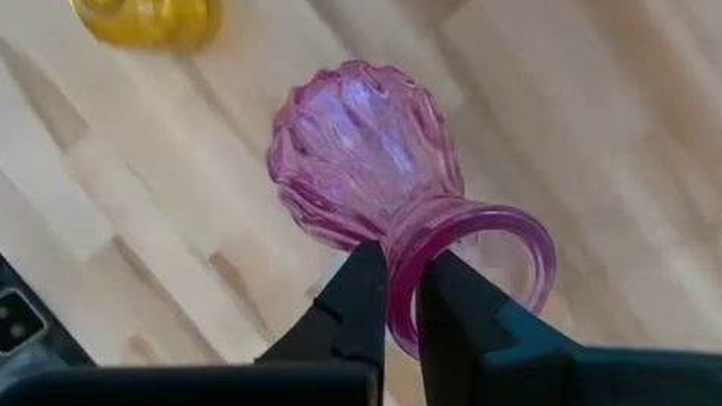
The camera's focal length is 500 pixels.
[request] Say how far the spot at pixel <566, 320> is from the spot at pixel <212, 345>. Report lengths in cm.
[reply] roughly 26.5 centimeters
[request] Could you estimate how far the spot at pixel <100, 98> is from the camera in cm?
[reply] roughly 35.0 centimeters
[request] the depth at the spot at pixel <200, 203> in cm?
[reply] roughly 36.3 centimeters
